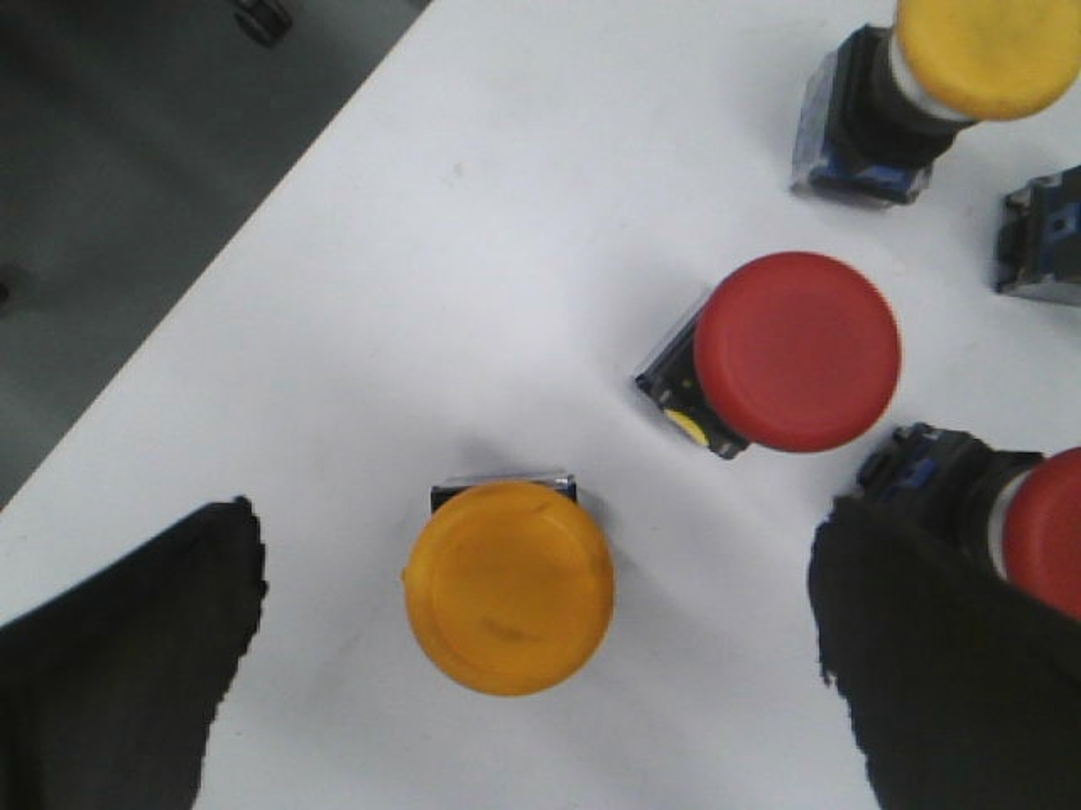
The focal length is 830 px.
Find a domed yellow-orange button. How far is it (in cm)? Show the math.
Position in the image: (509, 577)
Opposite edges: (509, 481), (509, 694)
Span in the image = 694 - 481 = 213 px
Physical span ~ 3.8 cm
Distance = focal length * physical span / span in the image = 830 * 3.8 / 213 = 14.8 cm
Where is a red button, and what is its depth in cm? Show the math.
Position in the image: (798, 341)
Opposite edges: (695, 352), (899, 352)
Span in the image = 899 - 695 = 204 px
Physical span ~ 3.8 cm
Distance = focal length * physical span / span in the image = 830 * 3.8 / 204 = 15.5 cm
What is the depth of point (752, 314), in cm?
15.4
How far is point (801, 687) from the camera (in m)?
0.223
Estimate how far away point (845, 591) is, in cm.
10.1
